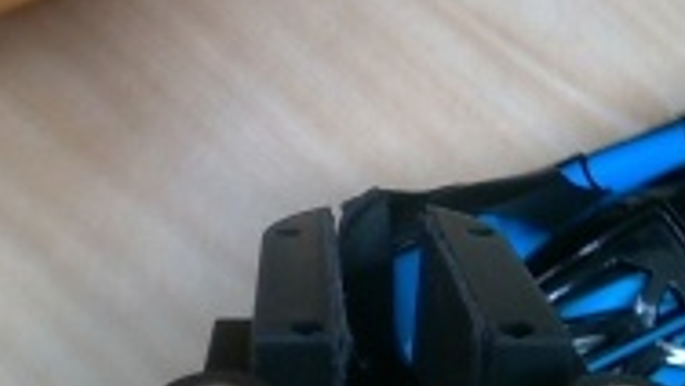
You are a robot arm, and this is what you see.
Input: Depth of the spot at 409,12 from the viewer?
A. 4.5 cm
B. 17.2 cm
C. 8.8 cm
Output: B
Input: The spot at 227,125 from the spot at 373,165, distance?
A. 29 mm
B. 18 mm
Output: A
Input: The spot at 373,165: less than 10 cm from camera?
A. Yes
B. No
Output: B
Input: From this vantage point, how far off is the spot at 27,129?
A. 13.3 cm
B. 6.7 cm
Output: A
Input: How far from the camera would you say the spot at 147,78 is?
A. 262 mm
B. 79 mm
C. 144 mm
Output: C
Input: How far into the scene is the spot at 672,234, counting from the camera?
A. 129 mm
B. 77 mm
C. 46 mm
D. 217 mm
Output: A
